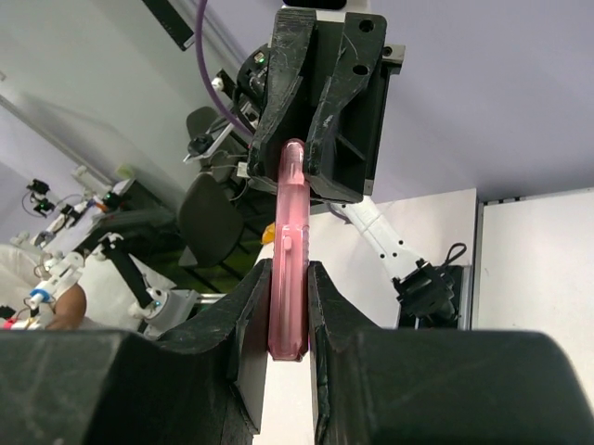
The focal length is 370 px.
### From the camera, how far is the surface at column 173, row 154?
274.7 cm

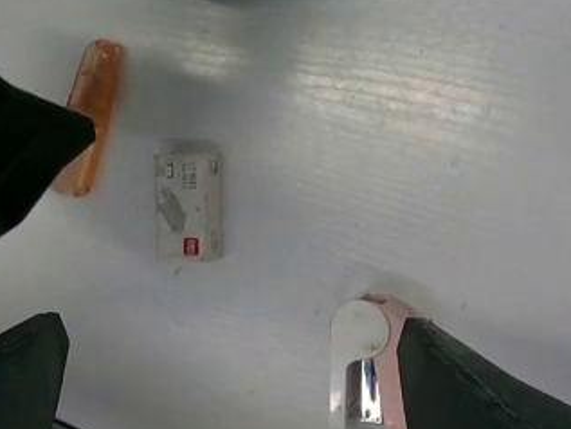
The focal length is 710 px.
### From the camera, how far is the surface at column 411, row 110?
31.8 cm

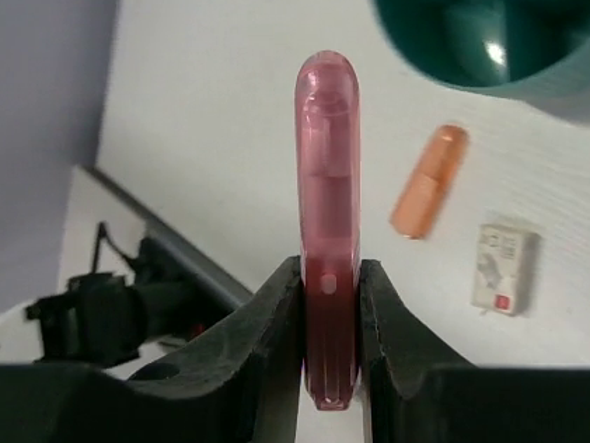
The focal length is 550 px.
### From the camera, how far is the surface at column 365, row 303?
10.8 cm

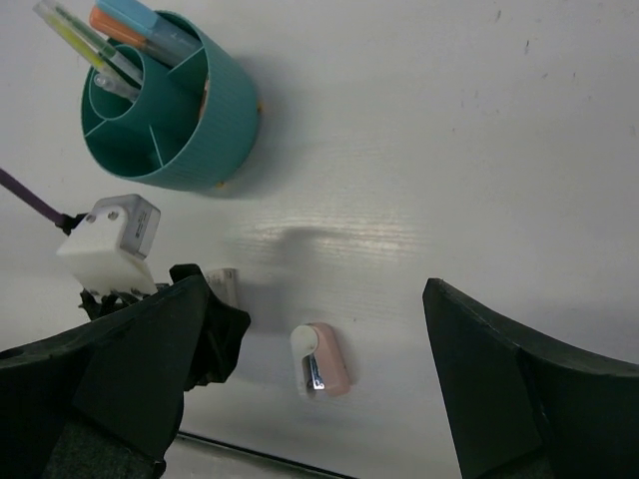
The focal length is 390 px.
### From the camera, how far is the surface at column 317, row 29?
38.3 cm

